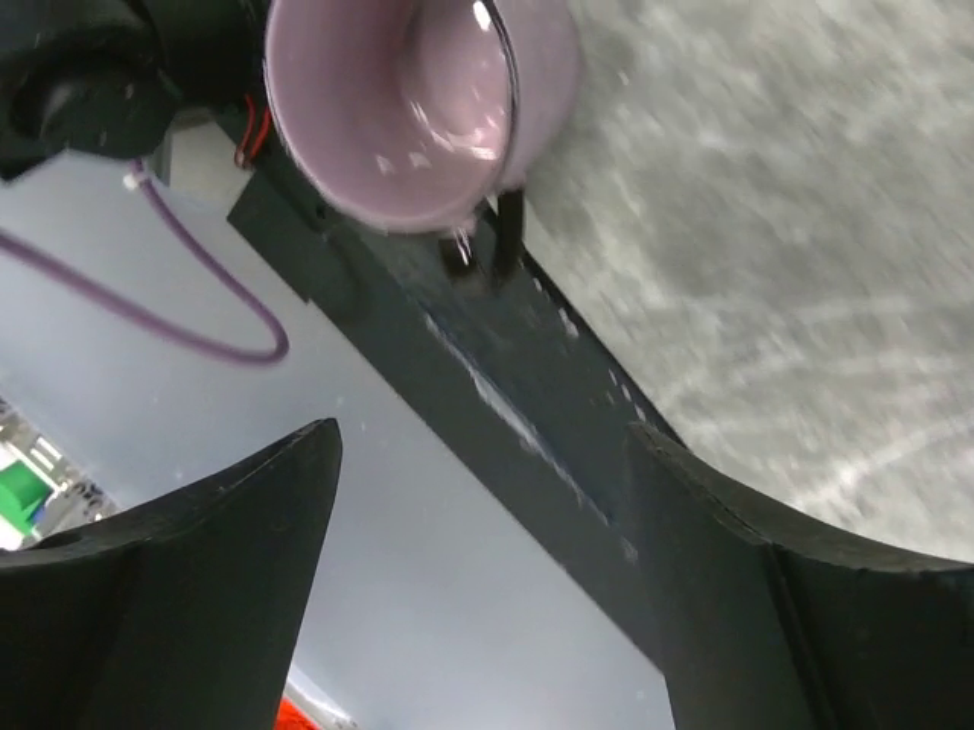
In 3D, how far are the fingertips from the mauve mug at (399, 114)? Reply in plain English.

The straight-line distance between the gripper tips and the mauve mug at (399, 114) is 163 millimetres.

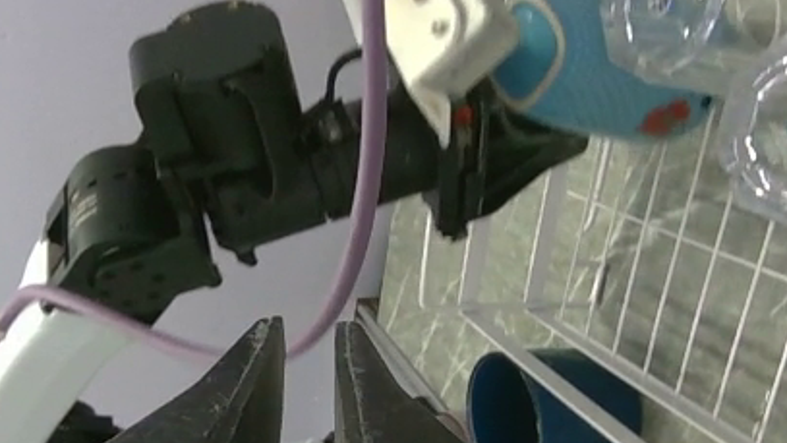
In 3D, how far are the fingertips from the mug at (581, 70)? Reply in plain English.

The straight-line distance between the gripper tips and the mug at (581, 70) is 251 millimetres.

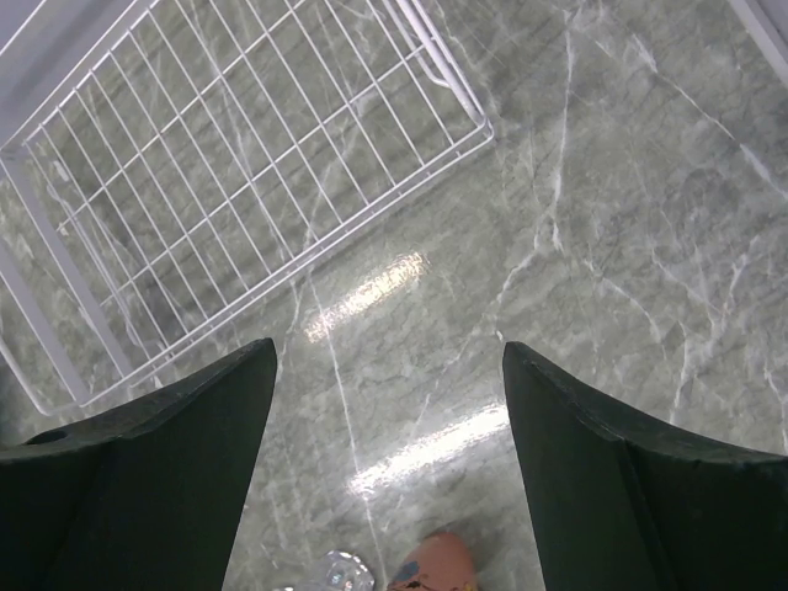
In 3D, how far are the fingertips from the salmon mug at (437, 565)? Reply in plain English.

The straight-line distance between the gripper tips and the salmon mug at (437, 565) is 318 millimetres.

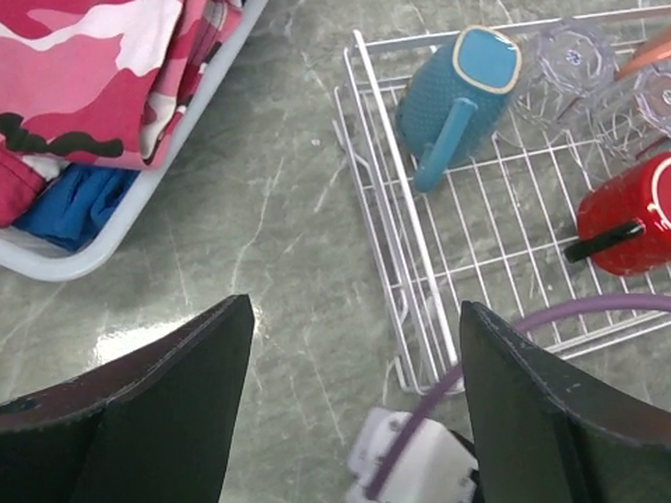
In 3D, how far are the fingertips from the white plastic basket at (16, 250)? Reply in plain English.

The straight-line distance between the gripper tips and the white plastic basket at (16, 250) is 278 millimetres.

